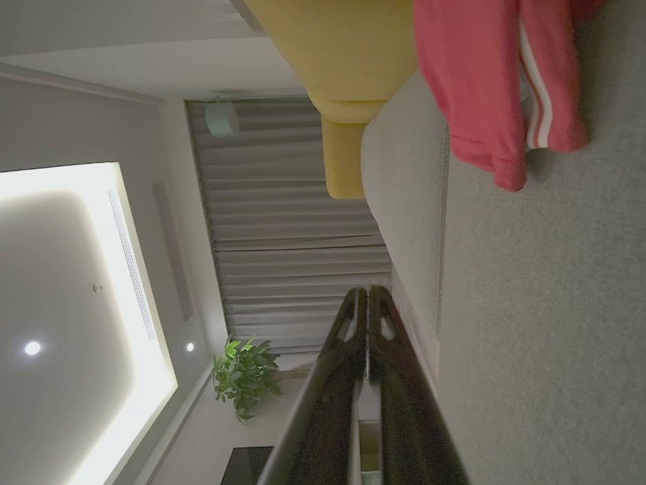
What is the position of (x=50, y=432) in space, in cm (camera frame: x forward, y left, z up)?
(219.5, 172.0, -120.1)

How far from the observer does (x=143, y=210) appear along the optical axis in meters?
3.31

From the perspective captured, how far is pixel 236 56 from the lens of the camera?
6.483 feet

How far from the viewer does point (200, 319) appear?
4200mm

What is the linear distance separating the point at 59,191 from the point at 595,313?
9.832 ft

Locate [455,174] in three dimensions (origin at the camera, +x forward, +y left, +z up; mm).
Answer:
(338, -134, 69)

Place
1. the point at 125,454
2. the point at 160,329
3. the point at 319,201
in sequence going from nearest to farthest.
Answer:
the point at 125,454 < the point at 160,329 < the point at 319,201

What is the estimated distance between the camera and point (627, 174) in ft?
0.39

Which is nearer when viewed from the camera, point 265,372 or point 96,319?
point 96,319

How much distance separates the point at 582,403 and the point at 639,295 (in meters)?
0.06

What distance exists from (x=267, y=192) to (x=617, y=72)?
380.4cm

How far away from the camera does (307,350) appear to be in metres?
4.29

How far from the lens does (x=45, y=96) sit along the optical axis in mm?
2362

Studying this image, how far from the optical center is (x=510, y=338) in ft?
0.68

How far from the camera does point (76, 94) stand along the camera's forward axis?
8.597 feet

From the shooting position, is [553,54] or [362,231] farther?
[362,231]

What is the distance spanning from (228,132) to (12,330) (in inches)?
82.06

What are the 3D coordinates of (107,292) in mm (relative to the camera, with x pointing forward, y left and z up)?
(2846, 1682, -403)

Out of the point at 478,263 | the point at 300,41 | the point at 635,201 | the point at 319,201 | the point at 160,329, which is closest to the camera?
the point at 635,201

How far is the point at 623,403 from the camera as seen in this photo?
0.12 metres

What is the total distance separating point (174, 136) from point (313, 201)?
150.8cm

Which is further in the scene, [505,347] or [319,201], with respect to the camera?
[319,201]

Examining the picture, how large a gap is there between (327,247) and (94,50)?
8.627 ft
